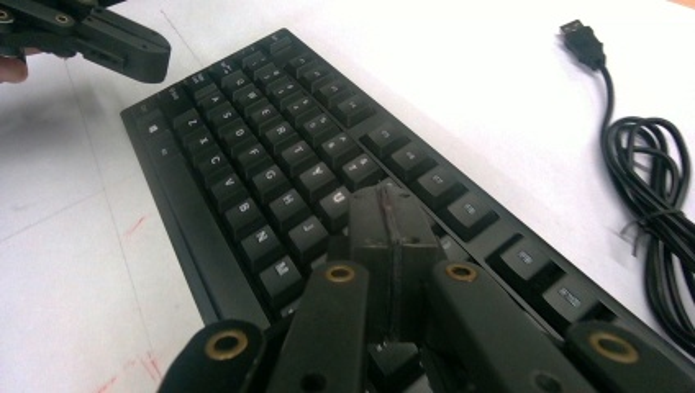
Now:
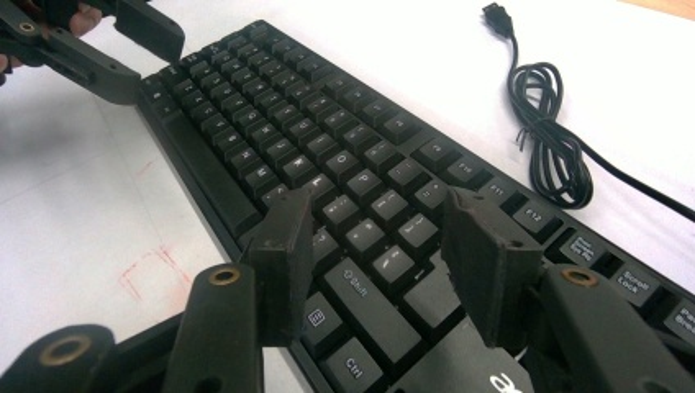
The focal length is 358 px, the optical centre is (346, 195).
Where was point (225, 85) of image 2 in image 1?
[237, 123]
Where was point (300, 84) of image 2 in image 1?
[334, 130]
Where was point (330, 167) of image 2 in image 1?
hidden
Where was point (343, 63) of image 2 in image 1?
[384, 92]
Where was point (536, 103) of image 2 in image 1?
[645, 175]
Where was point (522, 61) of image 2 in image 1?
[621, 108]
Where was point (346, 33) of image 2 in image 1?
[388, 50]
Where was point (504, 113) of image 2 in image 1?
[599, 186]
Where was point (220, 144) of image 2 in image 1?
[229, 216]
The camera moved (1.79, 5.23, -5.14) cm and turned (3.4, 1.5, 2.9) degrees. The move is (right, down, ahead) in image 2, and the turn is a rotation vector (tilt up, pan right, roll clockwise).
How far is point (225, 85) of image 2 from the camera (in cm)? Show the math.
Same point in image 1: (237, 123)
Lens distortion: small
Corrected for the turn = (237, 123) rotated by (-3.4, -1.5, -2.9) degrees = (225, 150)
Disparity in y = 150 - 85 = 65 px
Pixels from centre = 150 - 195 = -45 px
Depth = (focal length * move down - pixels from centre * move ahead) / disparity = (358 * 5.23 - (-45) * (-5.14)) / 65 = (1872.34 - 231.3) / 65 = 1641.04 / 65 = 25.2 cm
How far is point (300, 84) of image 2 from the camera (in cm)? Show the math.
Same point in image 1: (334, 130)
Lens distortion: small
Corrected for the turn = (334, 130) rotated by (-3.4, -1.5, -2.9) degrees = (322, 153)
Disparity in y = 153 - 84 = 69 px
Pixels from centre = 153 - 195 = -42 px
Depth = (focal length * move down - pixels from centre * move ahead) / disparity = (358 * 5.23 - (-42) * (-5.14)) / 69 = (1872.34 - 215.88) / 69 = 1656.46 / 69 = 24.0 cm
